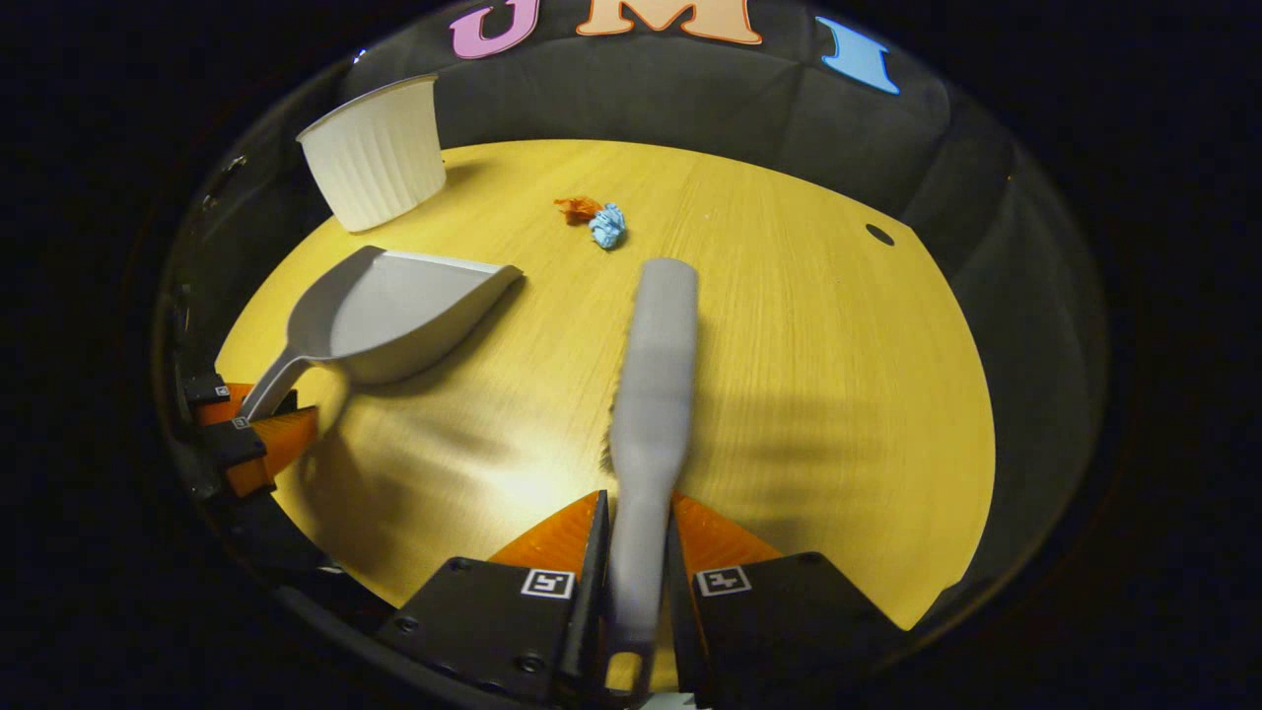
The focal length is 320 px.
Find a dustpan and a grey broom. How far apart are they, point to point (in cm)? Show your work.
Dustpan: pixel (385, 311), depth ≈ 22.5 cm
Grey broom: pixel (656, 366), depth ≈ 13.6 cm
Offset in the image plane ≈ 24.8 cm
Depth offset = 22.5 - 13.6 = 8.9 cm
Straight-line distance = sqrt(offset in the image plane^2 + depth offset^2) = sqrt(24.8^2 + 8.9^2) = 26.3 cm
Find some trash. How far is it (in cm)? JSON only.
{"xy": [600, 224], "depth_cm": 26.2}
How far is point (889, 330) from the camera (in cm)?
24.0
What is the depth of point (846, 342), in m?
0.228
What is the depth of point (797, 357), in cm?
21.6
